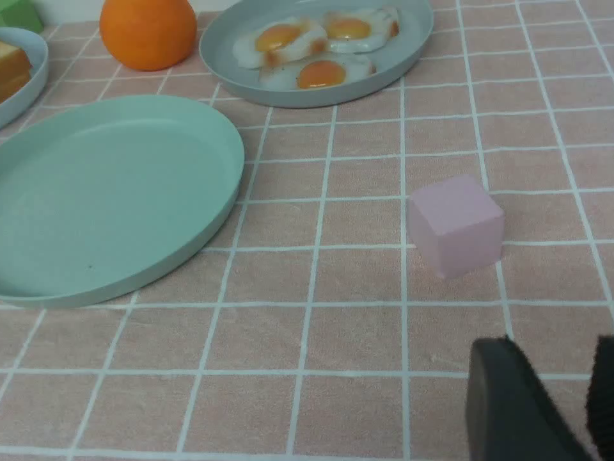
What would you say the width of the pink cube @ (456, 224) is in cm?
5.0 centimetres
Depth estimate for the pink cube @ (456, 224), please. [cm]
27.2 centimetres
